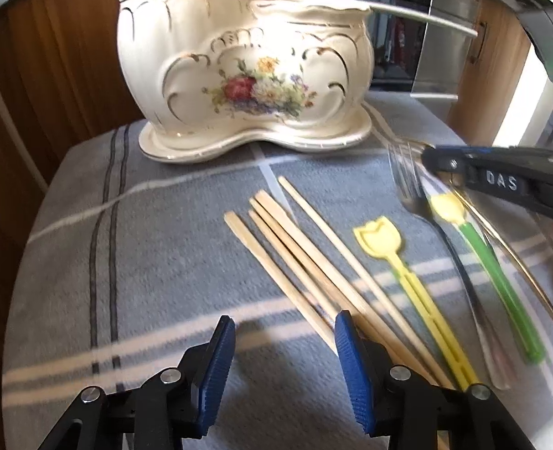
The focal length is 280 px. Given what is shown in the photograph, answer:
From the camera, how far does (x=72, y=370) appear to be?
107 mm

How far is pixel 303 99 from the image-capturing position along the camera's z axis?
16.2 cm

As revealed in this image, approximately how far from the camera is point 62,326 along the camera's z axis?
12.3 cm

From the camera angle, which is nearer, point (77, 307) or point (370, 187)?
point (77, 307)

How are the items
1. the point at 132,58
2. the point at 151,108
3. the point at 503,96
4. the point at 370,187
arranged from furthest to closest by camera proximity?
the point at 503,96, the point at 370,187, the point at 151,108, the point at 132,58

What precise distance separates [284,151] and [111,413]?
0.205m

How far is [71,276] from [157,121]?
4.65 inches

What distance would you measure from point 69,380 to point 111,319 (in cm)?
4.6

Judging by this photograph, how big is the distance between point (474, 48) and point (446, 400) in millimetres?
893

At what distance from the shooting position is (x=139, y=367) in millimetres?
113

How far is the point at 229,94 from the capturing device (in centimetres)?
16.1

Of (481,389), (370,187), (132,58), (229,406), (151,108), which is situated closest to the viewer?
(481,389)

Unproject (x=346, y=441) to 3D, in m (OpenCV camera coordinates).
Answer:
(0.029, 0.091, 0.091)

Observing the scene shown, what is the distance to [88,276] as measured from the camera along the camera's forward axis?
0.476 feet

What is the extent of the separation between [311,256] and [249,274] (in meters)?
0.035

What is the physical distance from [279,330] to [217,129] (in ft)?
0.446

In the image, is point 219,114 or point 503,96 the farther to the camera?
point 503,96

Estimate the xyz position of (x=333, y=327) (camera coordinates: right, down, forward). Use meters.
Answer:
(0.027, 0.049, 0.127)

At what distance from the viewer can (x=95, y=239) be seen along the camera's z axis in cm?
16.4

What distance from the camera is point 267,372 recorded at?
0.372 feet

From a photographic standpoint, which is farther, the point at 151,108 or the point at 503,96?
the point at 503,96

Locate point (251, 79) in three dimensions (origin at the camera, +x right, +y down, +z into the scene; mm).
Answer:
(-16, -89, 155)

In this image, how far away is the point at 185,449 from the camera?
8.8 centimetres
